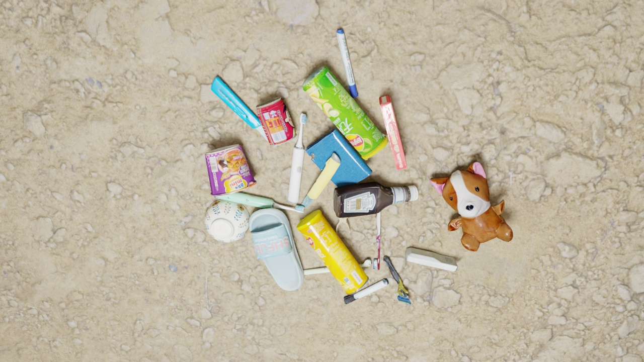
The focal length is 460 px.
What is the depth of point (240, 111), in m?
1.04
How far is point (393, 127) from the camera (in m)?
1.00
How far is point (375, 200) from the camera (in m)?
1.04
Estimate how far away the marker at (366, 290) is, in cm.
120.5
